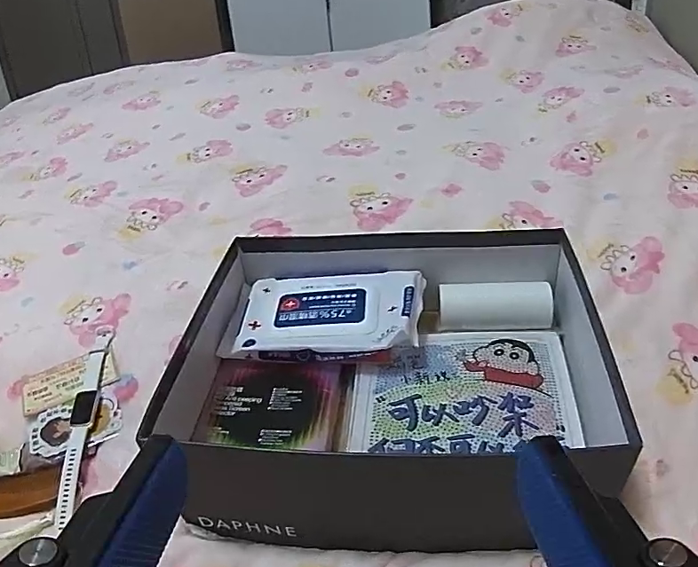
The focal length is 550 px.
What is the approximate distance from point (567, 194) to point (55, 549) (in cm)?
68.7

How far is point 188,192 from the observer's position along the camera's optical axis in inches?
30.20

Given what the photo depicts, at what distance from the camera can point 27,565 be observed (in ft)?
0.229

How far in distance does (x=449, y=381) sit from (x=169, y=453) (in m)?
0.327

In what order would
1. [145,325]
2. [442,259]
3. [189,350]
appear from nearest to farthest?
1. [189,350]
2. [442,259]
3. [145,325]

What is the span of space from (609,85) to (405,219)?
0.458 m

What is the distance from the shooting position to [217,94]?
3.499 feet

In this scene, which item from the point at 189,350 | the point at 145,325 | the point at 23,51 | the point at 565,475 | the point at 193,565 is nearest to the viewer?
the point at 565,475

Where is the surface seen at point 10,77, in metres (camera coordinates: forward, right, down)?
(2.596, -1.978, -1.217)

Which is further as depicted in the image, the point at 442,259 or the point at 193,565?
the point at 442,259

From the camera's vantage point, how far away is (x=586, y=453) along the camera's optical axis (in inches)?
10.41

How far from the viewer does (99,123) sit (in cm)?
104.3

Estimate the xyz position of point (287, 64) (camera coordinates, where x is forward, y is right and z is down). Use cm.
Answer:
(112.8, -13.5, -48.1)

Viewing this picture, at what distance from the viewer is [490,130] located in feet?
2.795

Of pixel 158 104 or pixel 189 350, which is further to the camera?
pixel 158 104

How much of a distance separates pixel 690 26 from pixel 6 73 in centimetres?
327.1

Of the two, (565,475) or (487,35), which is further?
(487,35)

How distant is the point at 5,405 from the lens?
46.0 cm

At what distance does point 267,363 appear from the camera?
1.452 ft

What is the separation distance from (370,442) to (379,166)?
492 millimetres

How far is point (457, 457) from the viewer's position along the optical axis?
27.4 cm

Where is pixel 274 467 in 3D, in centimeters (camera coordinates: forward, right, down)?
(29.4, -4.2, 10.3)

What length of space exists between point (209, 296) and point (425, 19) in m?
1.846
